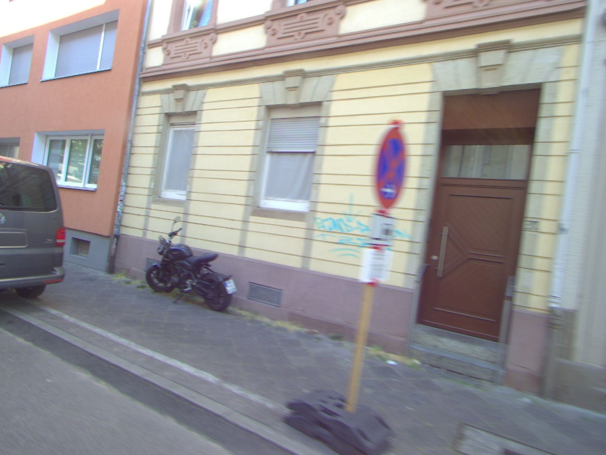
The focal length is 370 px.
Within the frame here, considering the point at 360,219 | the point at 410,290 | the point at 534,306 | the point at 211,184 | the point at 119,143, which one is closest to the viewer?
the point at 534,306

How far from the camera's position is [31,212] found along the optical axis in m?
4.75

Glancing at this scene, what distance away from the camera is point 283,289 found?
5934mm

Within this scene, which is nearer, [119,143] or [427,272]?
[427,272]

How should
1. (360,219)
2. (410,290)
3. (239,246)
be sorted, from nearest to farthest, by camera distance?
(410,290) < (360,219) < (239,246)

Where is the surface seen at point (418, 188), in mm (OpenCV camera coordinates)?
(1559, -509, 5154)

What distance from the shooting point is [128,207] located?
26.7 ft

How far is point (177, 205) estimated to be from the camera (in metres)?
7.37

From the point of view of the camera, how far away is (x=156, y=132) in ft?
25.9

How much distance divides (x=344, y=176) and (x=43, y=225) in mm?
4225

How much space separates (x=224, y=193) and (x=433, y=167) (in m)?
3.61

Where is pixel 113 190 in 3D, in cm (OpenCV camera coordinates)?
(-425, -80, 826)

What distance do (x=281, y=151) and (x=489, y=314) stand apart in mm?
4036

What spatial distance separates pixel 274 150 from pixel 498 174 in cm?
352

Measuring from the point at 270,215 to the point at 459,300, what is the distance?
3150 mm

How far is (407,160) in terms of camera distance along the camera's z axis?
9.42ft

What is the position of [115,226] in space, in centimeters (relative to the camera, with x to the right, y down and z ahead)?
(-423, -2, 825)

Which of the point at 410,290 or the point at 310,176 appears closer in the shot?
the point at 410,290

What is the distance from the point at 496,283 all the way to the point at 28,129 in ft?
39.4

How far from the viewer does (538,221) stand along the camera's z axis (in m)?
4.46

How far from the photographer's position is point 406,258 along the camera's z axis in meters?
5.15

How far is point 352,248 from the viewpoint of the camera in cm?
550
